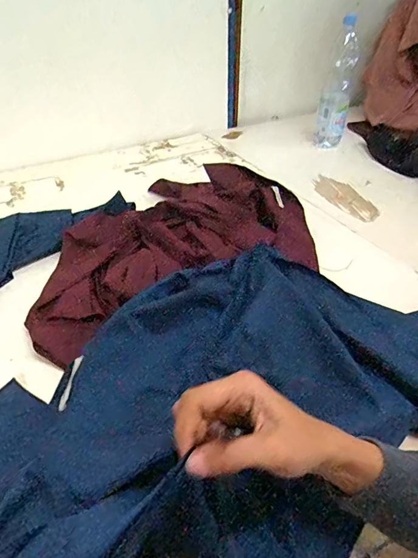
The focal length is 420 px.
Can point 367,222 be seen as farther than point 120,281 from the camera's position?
Yes

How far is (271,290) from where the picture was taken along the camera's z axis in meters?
0.597

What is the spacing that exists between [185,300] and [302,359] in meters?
0.178

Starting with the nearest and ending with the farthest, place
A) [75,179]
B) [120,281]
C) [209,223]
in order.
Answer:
1. [120,281]
2. [209,223]
3. [75,179]

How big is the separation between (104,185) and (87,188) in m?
0.044

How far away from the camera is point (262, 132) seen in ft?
4.268

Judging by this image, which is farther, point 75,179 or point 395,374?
point 75,179

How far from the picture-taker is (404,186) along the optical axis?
1052mm

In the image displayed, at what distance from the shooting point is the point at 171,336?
0.559m

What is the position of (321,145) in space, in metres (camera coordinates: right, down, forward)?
(0.340, -0.402, 1.266)

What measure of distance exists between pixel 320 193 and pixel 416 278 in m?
0.342

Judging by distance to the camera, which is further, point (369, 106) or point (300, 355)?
point (369, 106)

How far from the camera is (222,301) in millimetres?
595

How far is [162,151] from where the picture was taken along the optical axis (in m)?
1.217

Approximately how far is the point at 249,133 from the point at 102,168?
488 mm

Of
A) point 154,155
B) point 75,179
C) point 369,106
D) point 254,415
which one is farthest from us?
point 369,106

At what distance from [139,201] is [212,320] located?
48.7 centimetres

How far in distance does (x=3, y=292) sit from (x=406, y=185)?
94.8 centimetres

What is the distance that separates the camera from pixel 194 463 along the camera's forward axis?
26.7 cm

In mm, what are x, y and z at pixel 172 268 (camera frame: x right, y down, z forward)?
(-56, -16, 639)

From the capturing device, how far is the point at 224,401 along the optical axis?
11.51 inches

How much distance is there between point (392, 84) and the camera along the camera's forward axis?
58.76 inches

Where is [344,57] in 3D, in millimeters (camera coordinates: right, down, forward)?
(364, -594, 1126)
